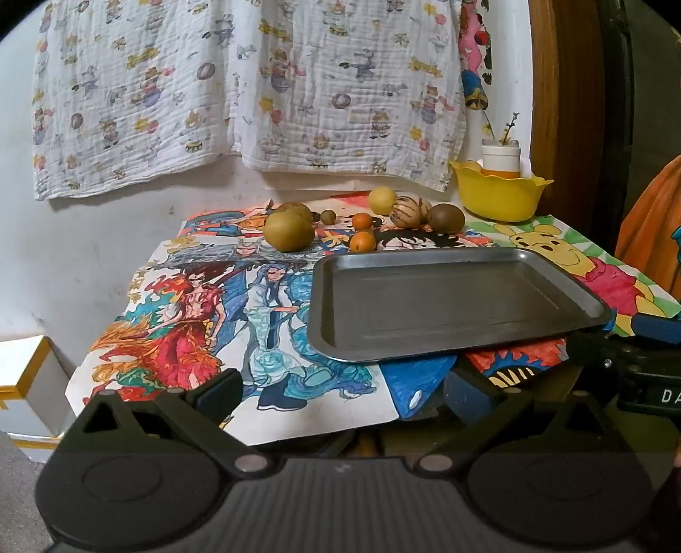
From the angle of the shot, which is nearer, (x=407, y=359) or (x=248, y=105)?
(x=407, y=359)

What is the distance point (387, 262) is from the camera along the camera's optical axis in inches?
15.24

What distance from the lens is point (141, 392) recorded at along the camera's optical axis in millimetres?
187

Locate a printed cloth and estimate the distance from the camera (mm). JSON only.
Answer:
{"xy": [238, 84], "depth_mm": 435}

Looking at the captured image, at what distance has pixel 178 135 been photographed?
1.561 feet

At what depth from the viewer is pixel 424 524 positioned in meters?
0.039

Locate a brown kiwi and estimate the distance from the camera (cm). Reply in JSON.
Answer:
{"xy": [446, 218], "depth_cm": 47.7}

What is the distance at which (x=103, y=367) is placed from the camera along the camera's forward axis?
19.8 cm

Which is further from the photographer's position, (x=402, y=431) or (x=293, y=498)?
(x=402, y=431)

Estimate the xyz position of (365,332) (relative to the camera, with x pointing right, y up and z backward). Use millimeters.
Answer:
(19, -33, -272)

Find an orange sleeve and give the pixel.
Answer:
(655, 229)

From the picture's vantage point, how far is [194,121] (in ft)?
1.520

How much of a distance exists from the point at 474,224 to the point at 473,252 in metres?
0.194

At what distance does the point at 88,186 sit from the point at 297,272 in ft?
1.761

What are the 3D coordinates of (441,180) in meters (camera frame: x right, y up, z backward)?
(0.212, 0.251, -0.632)

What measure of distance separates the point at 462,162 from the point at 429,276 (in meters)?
0.429

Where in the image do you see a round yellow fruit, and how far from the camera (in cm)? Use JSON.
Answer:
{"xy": [382, 201], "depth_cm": 56.0}

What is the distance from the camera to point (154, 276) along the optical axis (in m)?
0.329

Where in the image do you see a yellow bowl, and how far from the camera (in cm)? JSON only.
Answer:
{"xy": [498, 198], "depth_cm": 51.7}

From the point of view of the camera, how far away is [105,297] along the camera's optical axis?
616 mm

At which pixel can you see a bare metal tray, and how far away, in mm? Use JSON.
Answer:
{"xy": [447, 345], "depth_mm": 230}

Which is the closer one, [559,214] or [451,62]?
[451,62]

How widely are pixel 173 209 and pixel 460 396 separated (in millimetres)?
639
